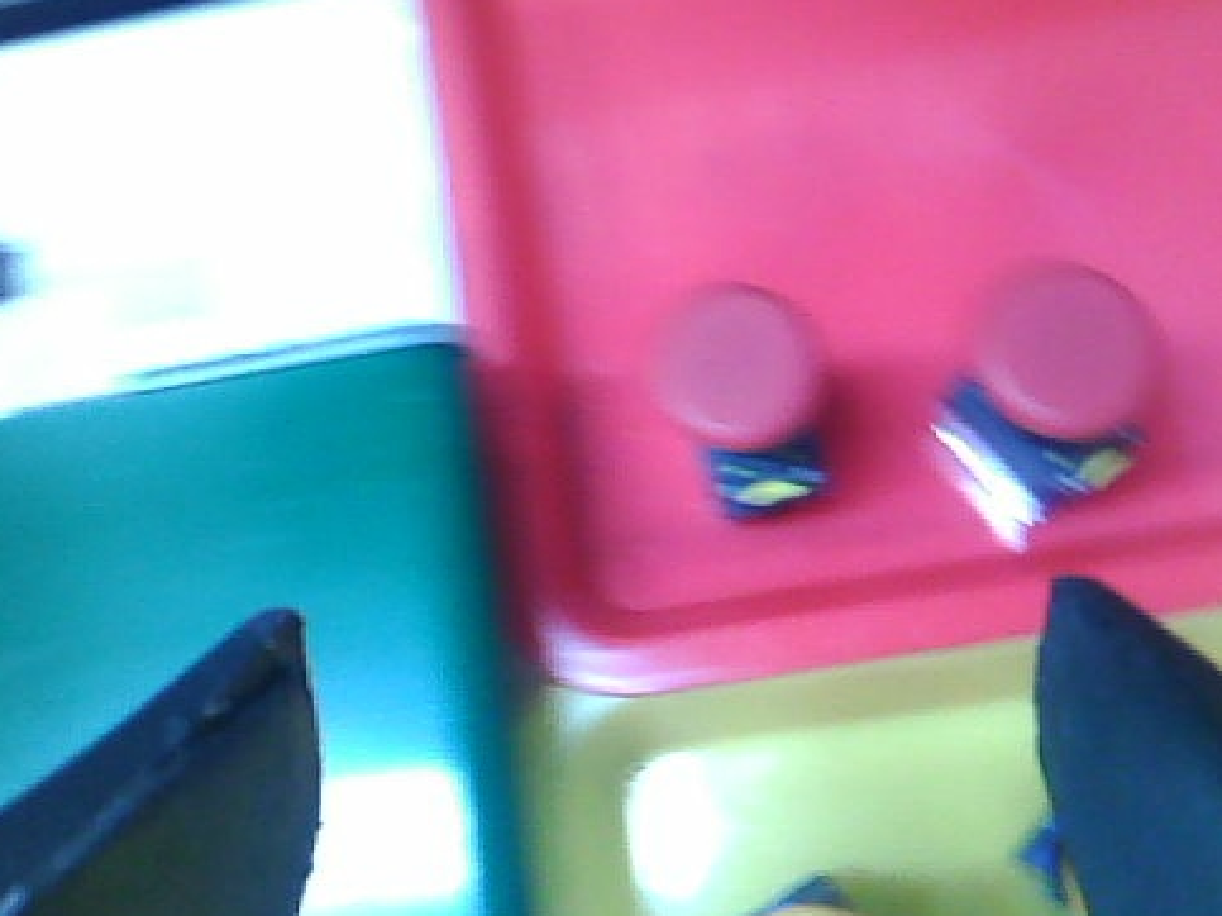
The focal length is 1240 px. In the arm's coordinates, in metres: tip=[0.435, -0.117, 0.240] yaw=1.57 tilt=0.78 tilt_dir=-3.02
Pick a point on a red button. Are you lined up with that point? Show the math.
Red button: at (740, 380)
Spot straight below the gripper: (797, 821)
Gap right in the picture ≈ -0.004 m
Gap up in the picture ≈ 0.084 m
Picture right, in the arm's axes = (cos(yaw), sin(yaw)) = (cos(1.57), sin(1.57)) = (0.001, 1.000)
Picture up, in the arm's axes = (-sin(yaw), cos(yaw)) = (-1.000, 0.001)
Move = gap right × picture right + gap up × picture up = -0.004 × (0.001, 1.000) + 0.084 × (-1.000, 0.001) = (-0.084, -0.004) m
New position = tip + move = (0.435, -0.117) + (-0.084, -0.004) = (0.351, -0.121) m
Distance to move = √((-0.084)² + (-0.004)²) = 0.084 m
Lined up (within 0.02 m)? 0.084 ≥ 0.02, so no
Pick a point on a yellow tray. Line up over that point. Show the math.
Yellow tray: at (886, 778)
Spot straight below the gripper: (797, 821)
Gap right in the picture ≈ 0.022 m
Gap up in the picture ≈ 0.010 m
Picture right, in the arm's axes = (cos(yaw), sin(yaw)) = (cos(1.57), sin(1.57)) = (0.001, 1.000)
Picture up, in the arm's axes = (-sin(yaw), cos(yaw)) = (-1.000, 0.001)
Move = gap right × picture right + gap up × picture up = 0.022 × (0.001, 1.000) + 0.010 × (-1.000, 0.001) = (-0.010, 0.022) m
New position = tip + move = (0.435, -0.117) + (-0.010, 0.022) = (0.425, -0.095) m
Distance to move = √((-0.010)² + 0.022²) = 0.024 m
Already lined up (within 0.02 m)? 0.024 ≥ 0.02, so no
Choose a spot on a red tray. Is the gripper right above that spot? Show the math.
Red tray: at (858, 44)
Spot straight below the gripper: (797, 821)
Gap right in the picture ≈ 0.031 m
Gap up in the picture ≈ 0.221 m
Picture right, in the arm's axes = (cos(yaw), sin(yaw)) = (cos(1.57), sin(1.57)) = (0.001, 1.000)
Picture up, in the arm's axes = (-sin(yaw), cos(yaw)) = (-1.000, 0.001)
Move = gap right × picture right + gap up × picture up = 0.031 × (0.001, 1.000) + 0.221 × (-1.000, 0.001) = (-0.221, 0.031) m
New position = tip + move = (0.435, -0.117) + (-0.221, 0.031) = (0.214, -0.086) m
Distance to move = √((-0.221)² + 0.031²) = 0.223 m
Lined up (within 0.02 m)? 0.223 ≥ 0.02, so no
